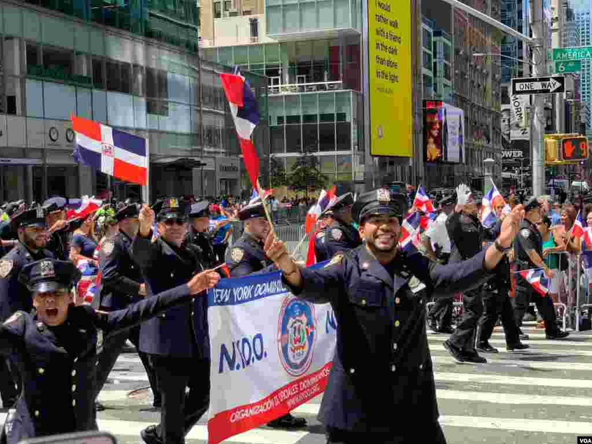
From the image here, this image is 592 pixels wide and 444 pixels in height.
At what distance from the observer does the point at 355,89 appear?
68318 mm

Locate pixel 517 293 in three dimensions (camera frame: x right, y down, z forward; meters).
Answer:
(3.17, 1.02, 12.30)

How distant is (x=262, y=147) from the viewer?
193 feet

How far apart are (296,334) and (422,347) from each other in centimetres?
284

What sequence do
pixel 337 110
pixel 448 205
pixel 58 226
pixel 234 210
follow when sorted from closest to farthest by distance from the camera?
pixel 58 226, pixel 448 205, pixel 234 210, pixel 337 110

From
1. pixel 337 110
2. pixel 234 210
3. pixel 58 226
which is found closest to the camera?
pixel 58 226

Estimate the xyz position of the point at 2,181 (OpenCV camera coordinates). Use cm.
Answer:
(-1115, -155, 3260)

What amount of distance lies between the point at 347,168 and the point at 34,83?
3436 centimetres

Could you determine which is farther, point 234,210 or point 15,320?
point 234,210

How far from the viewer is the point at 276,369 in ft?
22.3

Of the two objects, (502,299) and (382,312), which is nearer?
(382,312)

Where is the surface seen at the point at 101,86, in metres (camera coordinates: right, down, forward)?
(-8.62, -6.02, 38.16)

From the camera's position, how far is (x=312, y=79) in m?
69.7

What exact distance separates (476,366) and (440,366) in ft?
1.37

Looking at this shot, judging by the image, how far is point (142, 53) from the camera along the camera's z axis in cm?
4145

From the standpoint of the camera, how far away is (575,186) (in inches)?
2810

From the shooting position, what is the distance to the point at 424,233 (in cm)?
1360

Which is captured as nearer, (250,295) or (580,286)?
(250,295)

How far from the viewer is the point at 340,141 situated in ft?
213

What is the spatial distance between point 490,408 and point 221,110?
44.8 m

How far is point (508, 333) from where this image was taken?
35.7ft

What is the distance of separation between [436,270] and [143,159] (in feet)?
14.3

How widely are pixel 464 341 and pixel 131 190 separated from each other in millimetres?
31106
